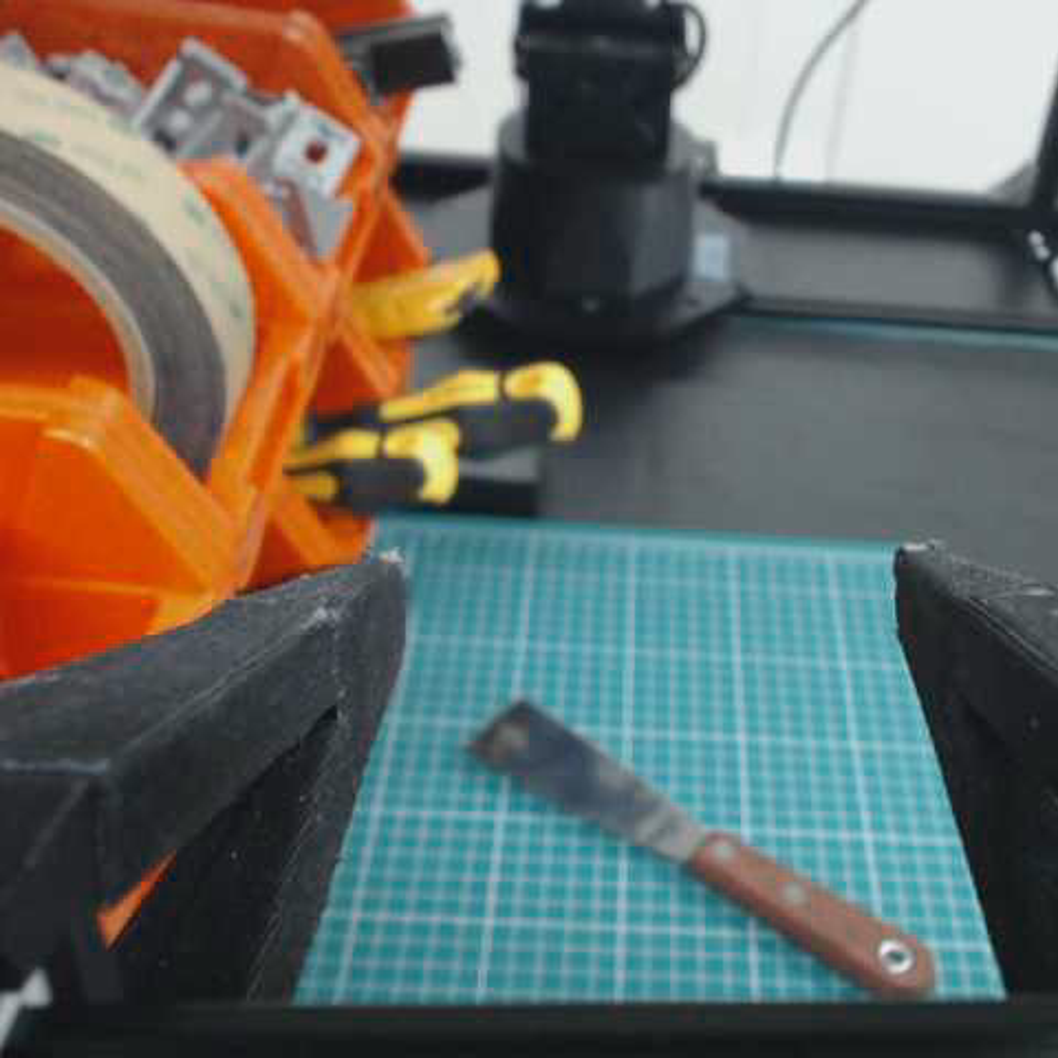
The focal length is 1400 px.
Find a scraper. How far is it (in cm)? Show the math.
Location: (699, 849)
Edge pixels: (489, 722), (933, 989)
Apparent size = √((933 − 489)² + (989 − 722)²) = 518 px
Physical size ≈ 21.8 cm
Depth = focal length × physical size / apparent size = 1400 × 21.8 / 518 = 58.9 cm
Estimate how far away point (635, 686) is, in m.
0.652
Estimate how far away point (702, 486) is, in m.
0.809
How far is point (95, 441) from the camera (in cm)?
29.8
